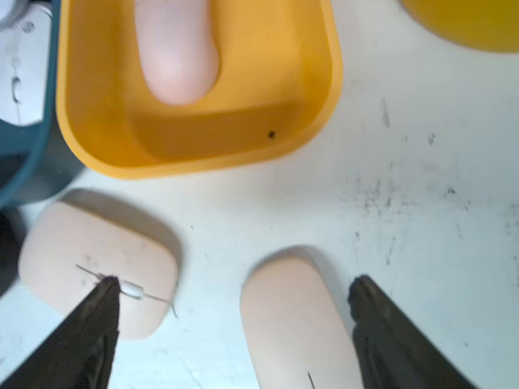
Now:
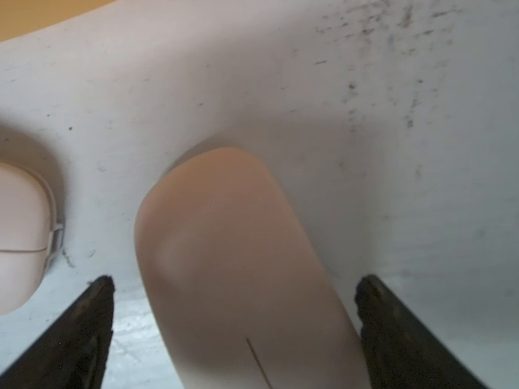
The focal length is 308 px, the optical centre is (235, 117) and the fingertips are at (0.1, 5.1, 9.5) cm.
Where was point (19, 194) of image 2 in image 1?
[166, 264]
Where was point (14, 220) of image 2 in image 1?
[162, 279]
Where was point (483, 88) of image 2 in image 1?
[427, 249]
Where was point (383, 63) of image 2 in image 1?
[374, 224]
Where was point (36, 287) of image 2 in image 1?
[158, 326]
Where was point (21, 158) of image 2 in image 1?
[165, 241]
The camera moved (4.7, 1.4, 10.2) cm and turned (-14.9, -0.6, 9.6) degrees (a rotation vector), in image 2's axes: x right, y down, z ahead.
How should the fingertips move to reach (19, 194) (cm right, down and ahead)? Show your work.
In image 1: (166, 264)
Lens distortion: small
With the camera's turn undone = (166, 264) rotated by (14.9, 0.6, -9.6) degrees = (192, 183)
Disparity in x = 192 - 19 = 173 px
Pixels from centre = 192 - 235 = -43 px
Depth = (focal length · move right - pixels from centre · move ahead) / disparity = (308 · 4.7 - (-43) · 10.2) / 173 = (1447.6 - (-438.6)) / 173 = 1886.2 / 173 = 10.9 cm
Right of the camera = (x - centre x) · depth / focal length = (19 - 235) · 10.9 / 308 = -7.6 cm
Down from the camera = (y - centre y) · depth / focal length = (194 - 117) · 10.9 / 308 = 2.7 cm
Offset = (right, down, depth) - fingertips = (-7.6, 2.7, 10.9) - (0.1, 5.1, 9.5) = (-7.7, -2.4, 1.4) cm
If I closed now, would that point be between the fingertips? no
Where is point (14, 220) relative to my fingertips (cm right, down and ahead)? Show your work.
In image 1: (162, 279)
Lens distortion: small
With the camera's turn undone = (162, 279) rotated by (14.9, 0.6, -9.6) degrees = (191, 196)
Disparity in x = 191 - 14 = 177 px
Pixels from centre = 191 - 235 = -44 px
Depth = (focal length · move right - pixels from centre · move ahead) / disparity = (308 · 4.7 - (-44) · 10.2) / 177 = (1447.6 - (-448.8)) / 177 = 1896.4 / 177 = 10.7 cm
Right of the camera ≈ -7.7 cm
Down from the camera ≈ 3.4 cm
Offset = (right, down, depth) - fingertips = (-7.7, 3.4, 10.7) - (0.1, 5.1, 9.5) = (-7.8, -1.7, 1.2) cm
If I closed now, would that point be between the fingertips? no
